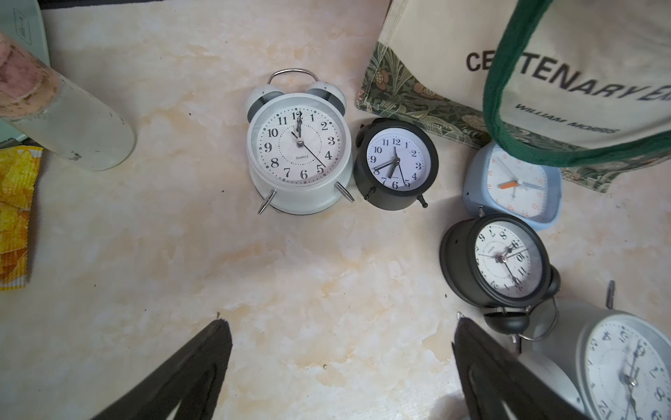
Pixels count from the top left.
Before approaching the black clock located at x=397, y=158, the arm must first move 6.4 cm right and 1.2 cm up.
For pointing at the white alarm clock located at x=299, y=139, the required shift in the wrist image is up.
Relative to my fingers, the white alarm clock located at x=299, y=139 is on my left.
